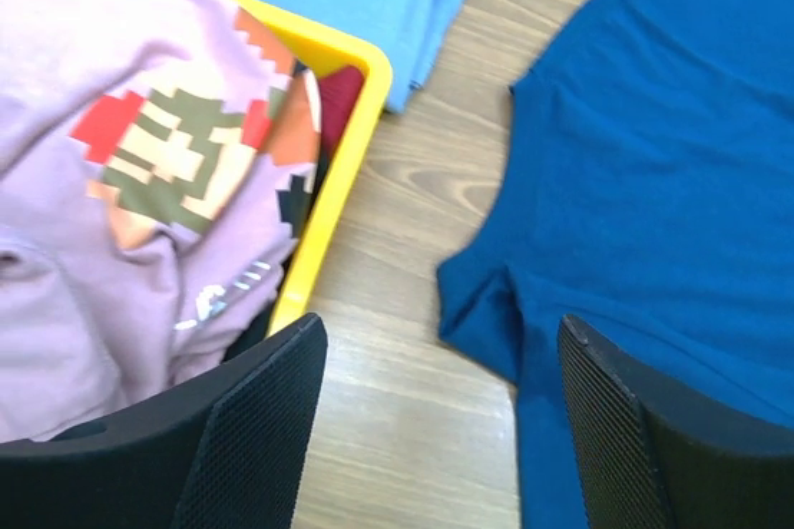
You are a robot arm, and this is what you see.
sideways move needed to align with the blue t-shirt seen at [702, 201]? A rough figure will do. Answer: Right: 18 cm.
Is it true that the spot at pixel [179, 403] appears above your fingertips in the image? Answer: No.
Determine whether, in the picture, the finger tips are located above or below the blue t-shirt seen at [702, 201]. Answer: Below.
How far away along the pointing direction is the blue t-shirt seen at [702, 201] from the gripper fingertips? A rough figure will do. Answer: 20 cm.
